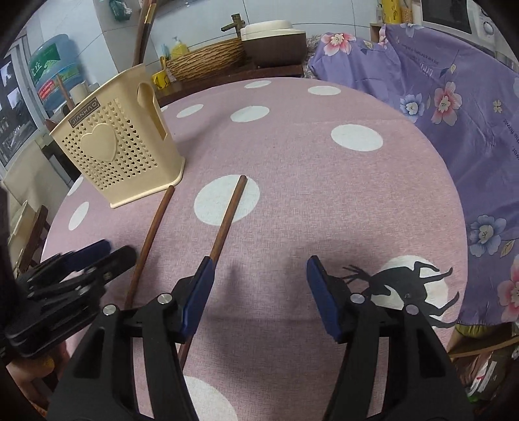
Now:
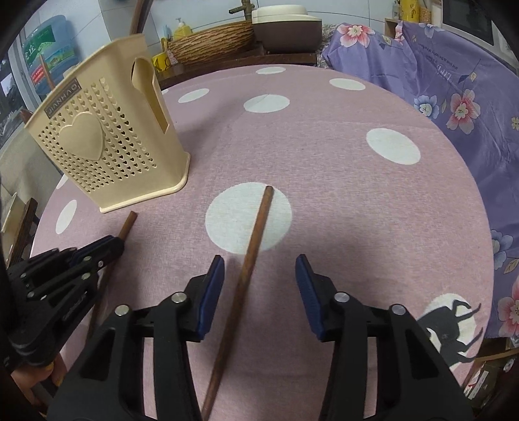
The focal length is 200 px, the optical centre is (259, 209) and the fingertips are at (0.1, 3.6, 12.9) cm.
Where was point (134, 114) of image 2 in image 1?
[140, 125]
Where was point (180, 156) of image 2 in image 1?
[176, 159]
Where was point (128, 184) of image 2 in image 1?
[135, 181]
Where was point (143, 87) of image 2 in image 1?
[146, 105]
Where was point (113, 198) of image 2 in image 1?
[122, 193]
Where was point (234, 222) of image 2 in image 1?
[215, 204]
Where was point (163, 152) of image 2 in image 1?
[162, 155]
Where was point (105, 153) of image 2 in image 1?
[117, 156]
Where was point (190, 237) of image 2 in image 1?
[182, 216]
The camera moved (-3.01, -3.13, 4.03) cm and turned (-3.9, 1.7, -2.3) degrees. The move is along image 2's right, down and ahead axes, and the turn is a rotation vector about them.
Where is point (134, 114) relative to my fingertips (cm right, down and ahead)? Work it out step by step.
Match in image 1: (140, 125)
Lens distortion: too large to triangulate
Estimated depth ≈ 11.6 cm
Right of the camera ≈ -9.4 cm
Down from the camera ≈ -7.1 cm
Offset = (right, down, depth) - fingertips = (-9.4, -7.1, 11.6) - (0.1, 3.6, 12.9) = (-9.5, -10.7, -1.3) cm
Between the fingers? no
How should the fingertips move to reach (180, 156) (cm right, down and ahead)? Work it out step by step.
Match in image 1: (176, 159)
Lens distortion: too large to triangulate
Estimated depth ≈ 19.2 cm
Right of the camera ≈ -8.3 cm
Down from the camera ≈ -5.5 cm
Offset = (right, down, depth) - fingertips = (-8.3, -5.5, 19.2) - (0.1, 3.6, 12.9) = (-8.4, -9.1, 6.3) cm
Between the fingers? no
